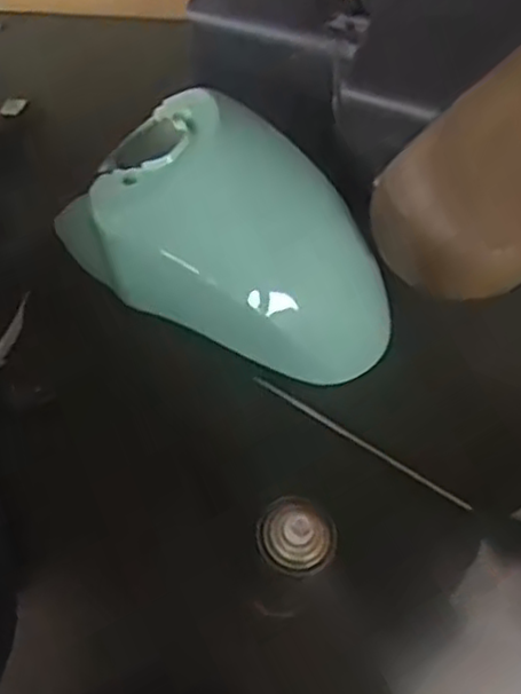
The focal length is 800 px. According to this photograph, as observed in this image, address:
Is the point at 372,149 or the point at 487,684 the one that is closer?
the point at 487,684

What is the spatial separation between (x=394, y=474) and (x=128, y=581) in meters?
0.303

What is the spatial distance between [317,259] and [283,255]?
0.040m

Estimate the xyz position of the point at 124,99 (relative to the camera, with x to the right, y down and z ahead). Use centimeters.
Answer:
(-19.4, -35.4, 112.1)

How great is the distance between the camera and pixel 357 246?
91.6cm

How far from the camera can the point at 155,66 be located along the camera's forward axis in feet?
3.563

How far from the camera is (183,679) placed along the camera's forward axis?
2.559 feet

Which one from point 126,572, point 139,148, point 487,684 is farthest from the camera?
point 139,148

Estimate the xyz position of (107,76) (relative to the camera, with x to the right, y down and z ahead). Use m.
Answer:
(-0.216, -0.383, 1.106)

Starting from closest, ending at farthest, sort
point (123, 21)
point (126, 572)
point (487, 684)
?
point (487, 684) < point (126, 572) < point (123, 21)

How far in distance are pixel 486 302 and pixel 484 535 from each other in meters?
0.239

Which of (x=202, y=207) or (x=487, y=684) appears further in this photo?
(x=202, y=207)

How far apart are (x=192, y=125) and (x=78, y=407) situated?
321 millimetres

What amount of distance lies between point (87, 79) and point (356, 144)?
42.9 cm

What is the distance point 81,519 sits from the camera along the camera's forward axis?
835 mm

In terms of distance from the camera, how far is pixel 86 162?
1174 mm

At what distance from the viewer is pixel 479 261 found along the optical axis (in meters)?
0.848

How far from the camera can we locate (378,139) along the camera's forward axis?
900mm

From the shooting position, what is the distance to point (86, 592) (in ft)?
2.672

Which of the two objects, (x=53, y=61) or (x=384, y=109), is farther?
(x=53, y=61)

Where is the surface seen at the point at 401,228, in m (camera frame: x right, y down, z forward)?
(0.150, -0.128, 0.873)

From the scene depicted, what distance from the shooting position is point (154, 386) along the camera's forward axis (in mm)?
859

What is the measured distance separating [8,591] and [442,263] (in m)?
0.540
